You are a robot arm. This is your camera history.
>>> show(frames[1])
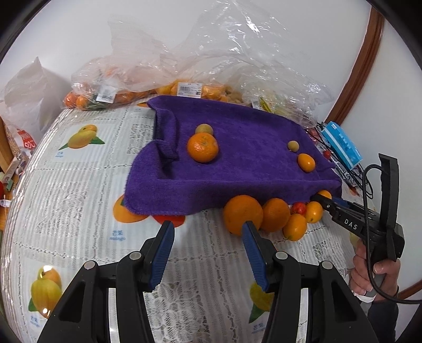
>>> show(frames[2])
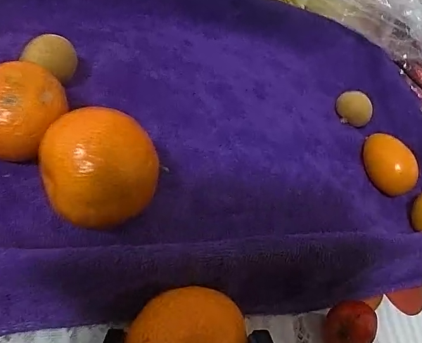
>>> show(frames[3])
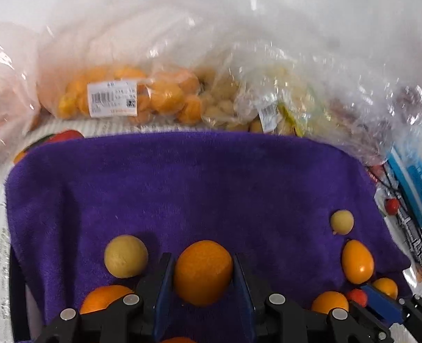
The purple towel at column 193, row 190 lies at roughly 0.173m from the camera.
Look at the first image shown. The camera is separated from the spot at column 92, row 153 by 0.190m.
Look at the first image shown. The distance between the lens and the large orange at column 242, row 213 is 0.150m.
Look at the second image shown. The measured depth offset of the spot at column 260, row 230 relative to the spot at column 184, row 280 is 0.058m.
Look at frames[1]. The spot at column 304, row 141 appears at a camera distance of 0.319m.
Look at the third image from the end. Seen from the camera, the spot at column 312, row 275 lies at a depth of 0.060m.
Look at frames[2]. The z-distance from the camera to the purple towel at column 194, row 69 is 0.233m.
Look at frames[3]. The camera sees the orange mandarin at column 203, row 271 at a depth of 0.095m.
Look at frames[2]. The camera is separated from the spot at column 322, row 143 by 0.233m.
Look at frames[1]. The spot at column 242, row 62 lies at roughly 0.267m from the camera.
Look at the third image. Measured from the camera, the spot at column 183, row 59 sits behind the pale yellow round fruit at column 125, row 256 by 0.068m.
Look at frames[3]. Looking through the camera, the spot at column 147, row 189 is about 0.163m away.
